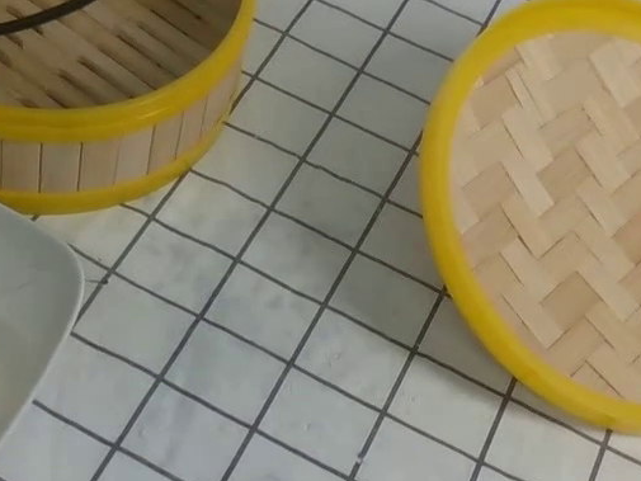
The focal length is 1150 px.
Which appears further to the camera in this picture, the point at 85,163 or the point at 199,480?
the point at 85,163

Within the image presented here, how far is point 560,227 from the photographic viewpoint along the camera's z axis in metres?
0.59

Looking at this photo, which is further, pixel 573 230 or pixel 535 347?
pixel 573 230

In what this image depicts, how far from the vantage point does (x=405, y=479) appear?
0.51 m

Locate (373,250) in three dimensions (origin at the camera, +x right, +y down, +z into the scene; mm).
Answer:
(27, 5, 593)

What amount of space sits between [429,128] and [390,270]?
79mm

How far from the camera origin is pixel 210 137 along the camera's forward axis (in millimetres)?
599

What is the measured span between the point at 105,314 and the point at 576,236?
23.7cm

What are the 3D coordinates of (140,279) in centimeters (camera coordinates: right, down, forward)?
(-8.6, 1.9, 54.9)

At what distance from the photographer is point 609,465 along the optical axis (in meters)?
0.54

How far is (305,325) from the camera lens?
55.3cm

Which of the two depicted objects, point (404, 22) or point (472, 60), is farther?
point (404, 22)

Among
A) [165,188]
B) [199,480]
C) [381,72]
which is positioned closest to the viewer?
[199,480]

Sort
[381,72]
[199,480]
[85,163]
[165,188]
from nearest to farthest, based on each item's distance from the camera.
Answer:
1. [199,480]
2. [85,163]
3. [165,188]
4. [381,72]

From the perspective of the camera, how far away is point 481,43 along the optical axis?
1.885 feet

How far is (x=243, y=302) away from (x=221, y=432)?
0.07 meters

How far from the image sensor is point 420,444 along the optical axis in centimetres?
52.6

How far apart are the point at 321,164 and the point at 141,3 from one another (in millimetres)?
132

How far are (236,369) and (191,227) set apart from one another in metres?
0.09

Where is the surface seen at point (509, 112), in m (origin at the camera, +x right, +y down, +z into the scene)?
(0.092, -0.062, 0.589)

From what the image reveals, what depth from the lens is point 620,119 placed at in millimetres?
623

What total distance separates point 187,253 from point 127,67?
0.11 m

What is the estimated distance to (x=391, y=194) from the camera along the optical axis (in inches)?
24.39
